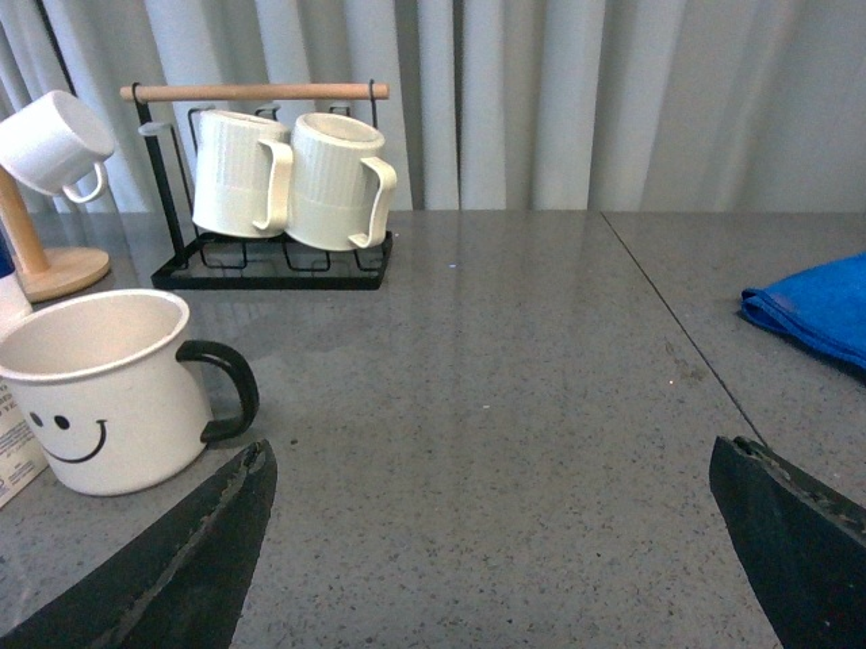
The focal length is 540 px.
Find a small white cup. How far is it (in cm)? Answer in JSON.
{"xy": [245, 154], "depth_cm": 45.1}
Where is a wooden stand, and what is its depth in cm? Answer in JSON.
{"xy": [52, 273], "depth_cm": 54.7}
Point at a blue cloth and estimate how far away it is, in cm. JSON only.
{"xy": [816, 304], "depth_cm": 42.6}
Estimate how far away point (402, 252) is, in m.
0.611
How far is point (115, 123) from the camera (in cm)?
69.5
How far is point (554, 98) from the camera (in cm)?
67.4
